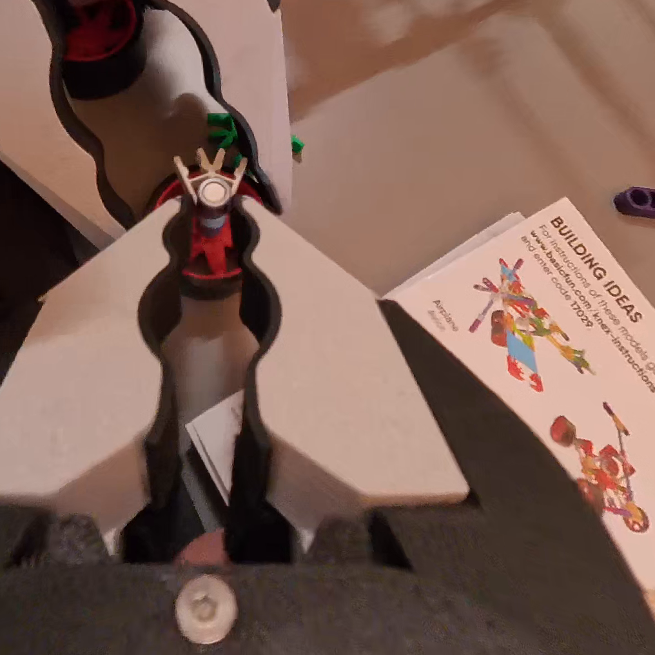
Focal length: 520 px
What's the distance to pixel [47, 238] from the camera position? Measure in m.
around 0.149 meters

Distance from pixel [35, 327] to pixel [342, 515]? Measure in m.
around 0.055 meters

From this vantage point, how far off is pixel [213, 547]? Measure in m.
around 0.153 meters

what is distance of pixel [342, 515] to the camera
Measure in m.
around 0.071 meters

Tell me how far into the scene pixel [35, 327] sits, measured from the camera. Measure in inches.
around 3.1 inches

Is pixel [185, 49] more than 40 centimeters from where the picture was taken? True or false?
false

